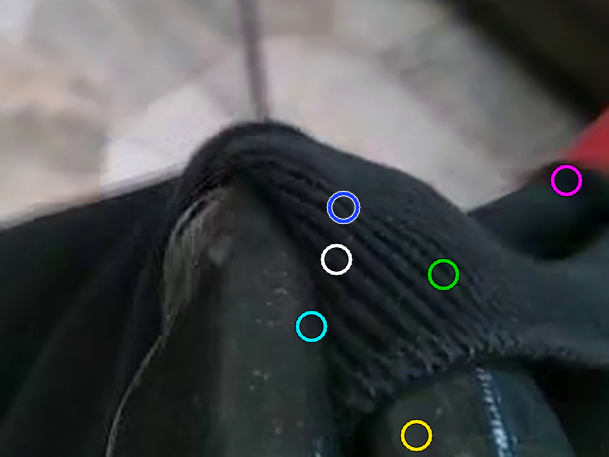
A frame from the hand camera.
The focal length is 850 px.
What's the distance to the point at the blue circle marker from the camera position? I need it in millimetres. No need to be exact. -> Approximately 71 millimeters
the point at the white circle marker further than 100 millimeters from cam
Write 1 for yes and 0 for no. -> 0
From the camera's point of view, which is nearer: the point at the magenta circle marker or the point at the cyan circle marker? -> The point at the cyan circle marker
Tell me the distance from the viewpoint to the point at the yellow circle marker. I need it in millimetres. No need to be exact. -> Approximately 59 millimeters
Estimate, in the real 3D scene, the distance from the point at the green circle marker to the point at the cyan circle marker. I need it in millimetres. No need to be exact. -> Approximately 11 millimeters
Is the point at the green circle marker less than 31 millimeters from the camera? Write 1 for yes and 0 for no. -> 0
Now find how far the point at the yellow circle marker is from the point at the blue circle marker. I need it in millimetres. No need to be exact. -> Approximately 20 millimeters
